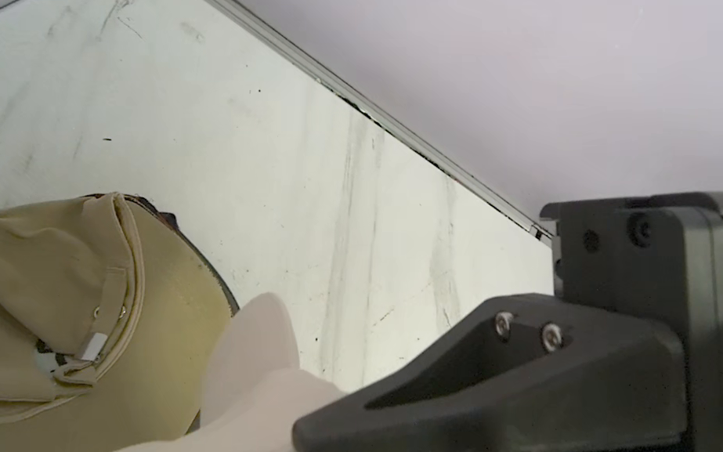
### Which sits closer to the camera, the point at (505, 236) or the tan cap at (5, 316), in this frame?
the tan cap at (5, 316)

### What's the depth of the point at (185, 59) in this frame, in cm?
roughly 64.9cm

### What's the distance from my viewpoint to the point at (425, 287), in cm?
roughly 60.6cm

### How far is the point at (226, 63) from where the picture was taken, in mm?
roughly 667mm

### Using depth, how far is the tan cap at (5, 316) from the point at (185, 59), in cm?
roughly 33.9cm

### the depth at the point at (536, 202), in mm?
roughly 749mm

